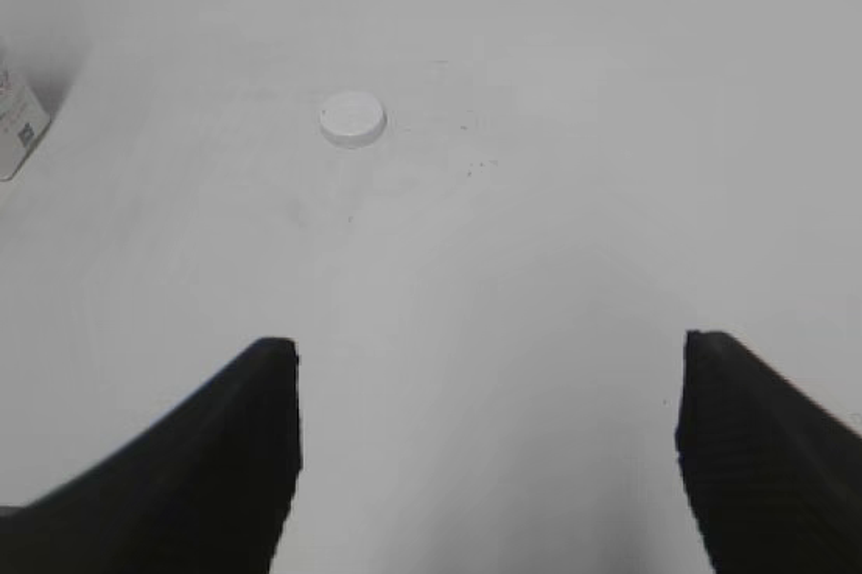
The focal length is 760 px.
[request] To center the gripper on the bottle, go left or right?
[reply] Left
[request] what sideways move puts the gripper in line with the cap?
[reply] 0.080 m left
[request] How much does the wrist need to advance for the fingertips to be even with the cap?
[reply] 0.362 m
